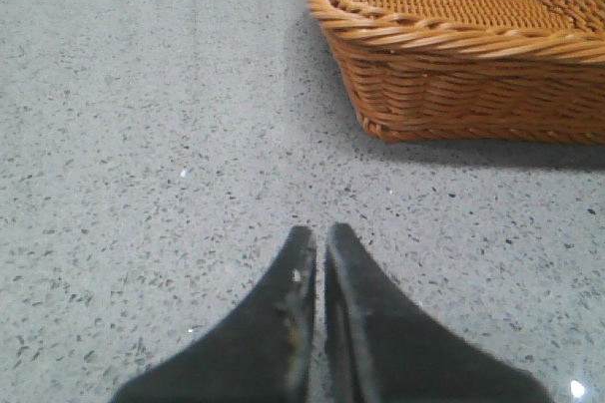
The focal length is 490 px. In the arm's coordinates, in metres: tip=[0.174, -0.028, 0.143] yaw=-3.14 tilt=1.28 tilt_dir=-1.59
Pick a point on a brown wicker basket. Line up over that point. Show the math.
Brown wicker basket: pixel (479, 74)
Going straight down, the gripper lands at: (299, 370)
Gap right in the image ≈ 0.062 m
Gap up in the image ≈ 0.098 m
Image right, in the arm's axes = (cos(yaw), sin(yaw)) = (cos(-3.14), sin(-3.14)) = (-1.000, -0.002)
Image up, in the arm's axes = (-sin(yaw), cos(yaw)) = (0.002, -1.000)
Move = gap right × image right + gap up × image up = 0.062 × (-1.000, -0.002) + 0.098 × (0.002, -1.000) = (-0.062, -0.098) m
Goal = tip + move = (0.174, -0.028) + (-0.062, -0.098) = (0.112, -0.126) m
Distance to move = √((-0.062)² + (-0.098)²) = 0.116 m
Already lined up (within 0.02 m)? 0.116 ≥ 0.02, so no
